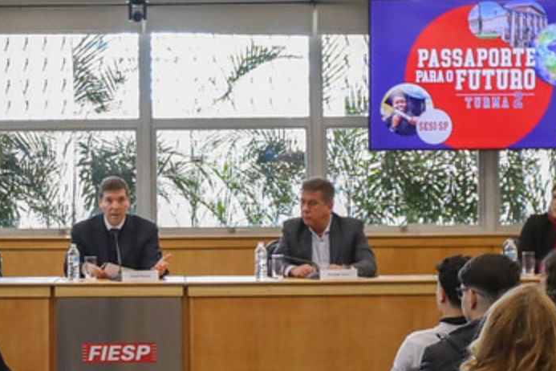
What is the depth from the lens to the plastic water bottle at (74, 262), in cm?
756.2
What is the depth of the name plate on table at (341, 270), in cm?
713.3
